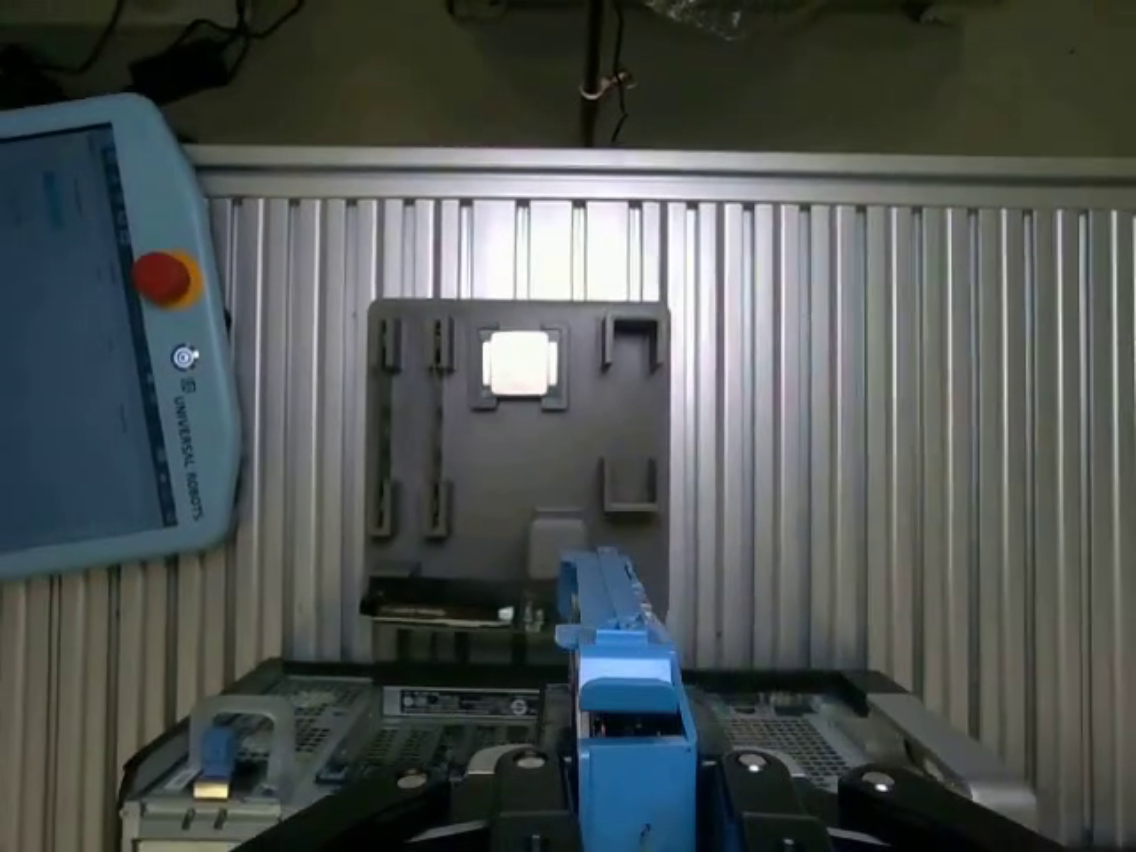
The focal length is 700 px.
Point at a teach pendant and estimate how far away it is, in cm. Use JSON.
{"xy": [89, 339], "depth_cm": 44.4}
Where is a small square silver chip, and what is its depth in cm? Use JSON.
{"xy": [519, 364], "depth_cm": 45.8}
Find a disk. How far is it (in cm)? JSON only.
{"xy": [622, 682], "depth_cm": 11.1}
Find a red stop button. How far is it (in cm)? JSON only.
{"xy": [165, 277], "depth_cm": 42.0}
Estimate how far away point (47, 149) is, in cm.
43.9
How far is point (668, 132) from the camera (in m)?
1.301
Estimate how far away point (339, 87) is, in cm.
130.9
